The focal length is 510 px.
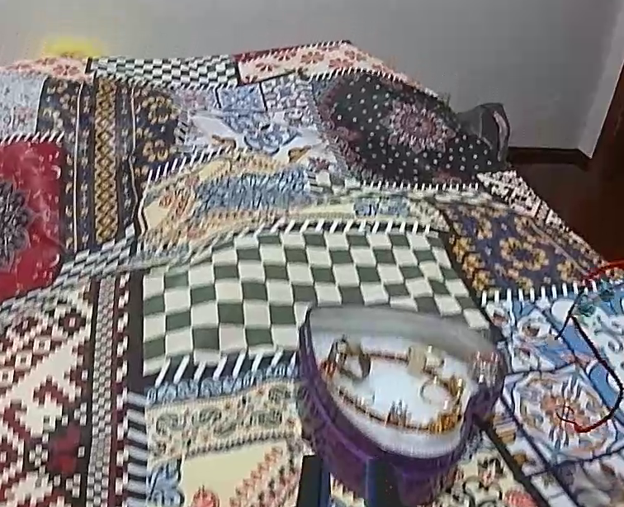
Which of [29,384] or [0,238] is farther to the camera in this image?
[0,238]

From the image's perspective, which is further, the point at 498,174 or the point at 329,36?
the point at 329,36

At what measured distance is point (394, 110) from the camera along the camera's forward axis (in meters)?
0.73

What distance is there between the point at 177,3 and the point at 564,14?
1.40 meters

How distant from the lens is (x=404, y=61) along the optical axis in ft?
5.29

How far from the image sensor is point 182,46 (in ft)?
4.40

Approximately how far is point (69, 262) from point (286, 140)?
31.2cm

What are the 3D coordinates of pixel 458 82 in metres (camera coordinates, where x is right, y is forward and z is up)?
(0.515, 1.732, 0.638)

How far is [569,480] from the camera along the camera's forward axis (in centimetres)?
19.8

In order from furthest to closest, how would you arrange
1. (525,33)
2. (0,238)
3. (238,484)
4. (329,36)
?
(525,33)
(329,36)
(0,238)
(238,484)

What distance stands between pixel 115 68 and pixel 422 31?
1.17 metres

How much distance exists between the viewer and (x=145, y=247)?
16.62 inches

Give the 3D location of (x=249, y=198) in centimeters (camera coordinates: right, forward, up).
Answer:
(-5.6, 45.2, 5.0)

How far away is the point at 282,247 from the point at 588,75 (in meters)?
2.12

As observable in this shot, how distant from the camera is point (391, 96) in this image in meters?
0.75

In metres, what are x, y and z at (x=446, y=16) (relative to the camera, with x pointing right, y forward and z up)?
(0.431, 1.548, 0.821)

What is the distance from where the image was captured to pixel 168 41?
4.325 feet

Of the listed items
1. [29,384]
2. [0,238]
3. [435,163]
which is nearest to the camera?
[29,384]

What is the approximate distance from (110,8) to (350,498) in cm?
139.4

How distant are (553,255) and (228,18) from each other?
4.119ft

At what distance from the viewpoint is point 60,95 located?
563mm

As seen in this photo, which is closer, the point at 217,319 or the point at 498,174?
the point at 217,319

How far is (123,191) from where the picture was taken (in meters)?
0.54
